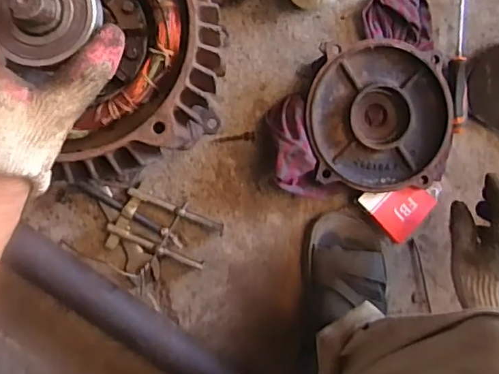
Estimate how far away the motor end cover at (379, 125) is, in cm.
66.0
